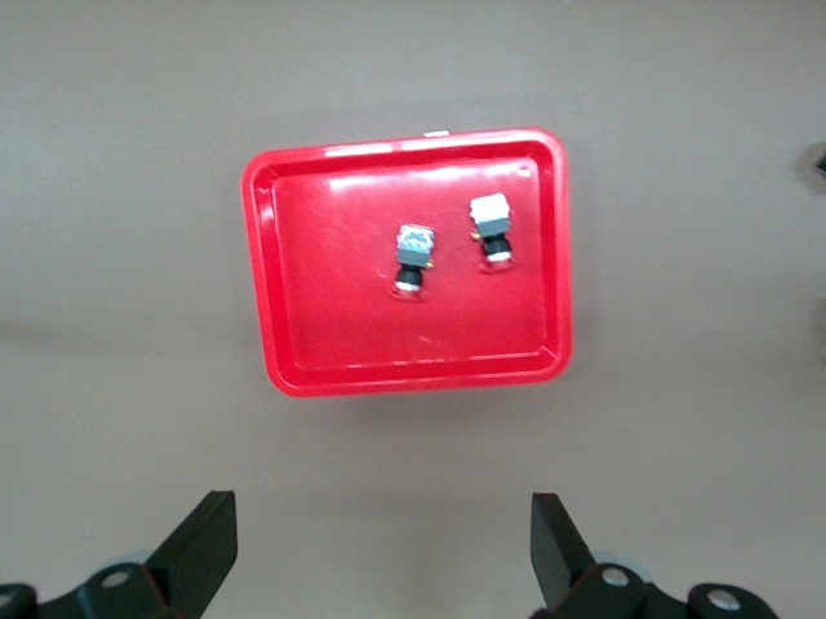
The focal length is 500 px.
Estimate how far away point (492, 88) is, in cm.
51.6
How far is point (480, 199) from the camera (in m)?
0.52
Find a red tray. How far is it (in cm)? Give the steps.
Location: (328, 206)
Edge pixels: (254, 275), (568, 252)
Apparent span = √((568 - 254)² + (275 - 252)²) = 315 px
True span ≈ 33.2 cm
Depth = focal length · true span / apparent span = 500 · 33.2 / 315 = 52.7 cm
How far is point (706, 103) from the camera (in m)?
0.51
